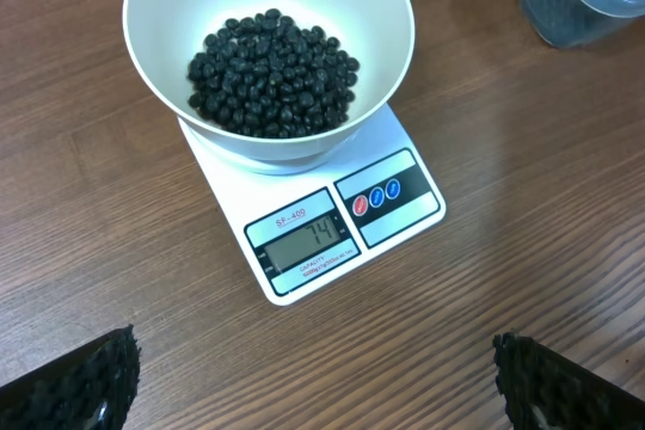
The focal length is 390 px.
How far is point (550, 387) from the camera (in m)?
0.080
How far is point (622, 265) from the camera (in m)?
0.321
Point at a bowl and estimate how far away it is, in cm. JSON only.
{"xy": [167, 24], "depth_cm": 25.0}
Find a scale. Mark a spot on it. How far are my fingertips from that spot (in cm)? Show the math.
Where the fingertips would meet: at (323, 353), depth: about 9.5 cm
Scale: at (324, 209), depth: about 28.1 cm
Ahead = object depth - fingertip depth = 28.1 - 9.5 = 18.6 cm
Right of the fingertips: about -0.2 cm
Down from the fingertips: about -3.8 cm
Total distance = sqrt(ahead^2 + right^2 + down^2) = sqrt(18.6^2 + (-0.2)^2 + (-3.8)^2) = 19.0 cm
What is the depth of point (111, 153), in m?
0.295
